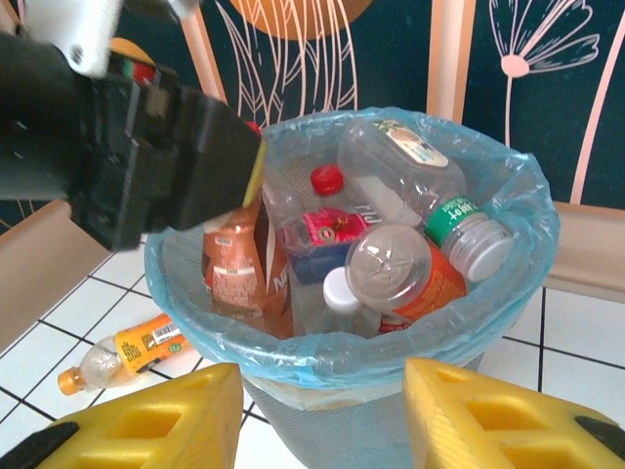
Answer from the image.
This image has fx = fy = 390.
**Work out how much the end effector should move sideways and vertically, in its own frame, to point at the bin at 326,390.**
right by 0.5 centimetres and down by 7.5 centimetres

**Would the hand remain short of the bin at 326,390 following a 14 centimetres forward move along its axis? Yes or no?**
no

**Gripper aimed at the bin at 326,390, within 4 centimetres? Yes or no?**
no

